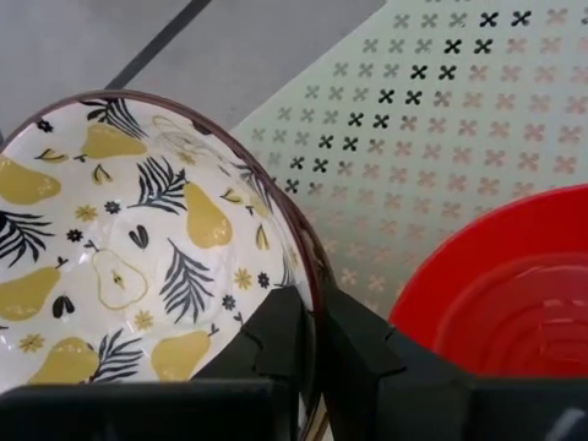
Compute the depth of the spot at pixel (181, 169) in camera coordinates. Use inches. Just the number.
5.6

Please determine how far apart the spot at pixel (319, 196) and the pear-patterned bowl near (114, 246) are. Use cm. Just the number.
9.3

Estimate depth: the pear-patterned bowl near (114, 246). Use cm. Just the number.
15.9

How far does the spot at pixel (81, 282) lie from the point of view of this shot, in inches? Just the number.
6.2

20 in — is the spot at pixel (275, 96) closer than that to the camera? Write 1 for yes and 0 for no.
1

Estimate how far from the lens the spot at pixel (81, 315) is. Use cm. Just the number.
15.7

